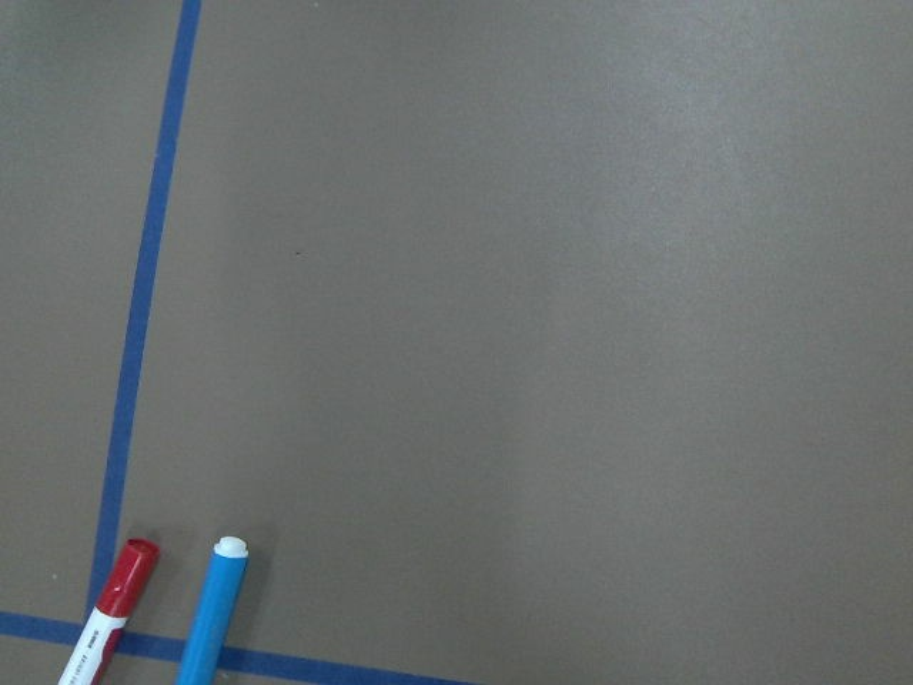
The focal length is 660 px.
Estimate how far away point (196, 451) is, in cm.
30.6
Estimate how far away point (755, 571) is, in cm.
27.9
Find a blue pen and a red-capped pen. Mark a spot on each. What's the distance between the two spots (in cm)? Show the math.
Blue pen: at (230, 552), depth ≈ 28.7 cm
Red-capped pen: at (134, 564), depth ≈ 29.0 cm
Offset across the image ≈ 4.4 cm
Depth offset = 29.0 - 28.7 = 0.3 cm
Total distance = √(offset across the image² + depth offset²) = √(4.4² + 0.3²) = 4.4 cm
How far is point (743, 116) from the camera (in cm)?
30.4
